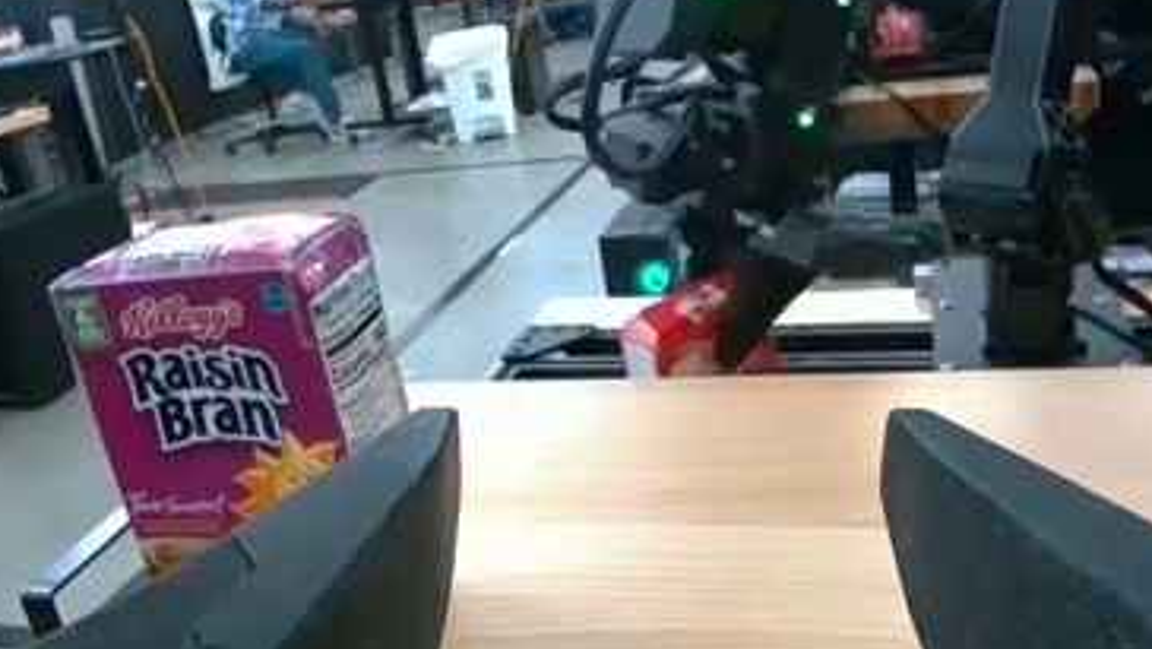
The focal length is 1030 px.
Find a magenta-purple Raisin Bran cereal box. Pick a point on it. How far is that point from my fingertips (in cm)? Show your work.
Where the fingertips would meet: at (687, 460), depth: about 11.0 cm
Magenta-purple Raisin Bran cereal box: at (223, 321), depth: about 25.7 cm
Ahead = object depth - fingertip depth = 25.7 - 11.0 = 14.7 cm
Right of the fingertips: about -10.3 cm
Down from the fingertips: about -0.9 cm
Straight-line distance = sqrt(ahead^2 + right^2 + down^2) = sqrt(14.7^2 + (-10.3)^2 + (-0.9)^2) = 18.0 cm
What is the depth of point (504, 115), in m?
5.28
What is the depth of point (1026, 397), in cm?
37.6
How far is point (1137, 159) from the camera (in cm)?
175.7
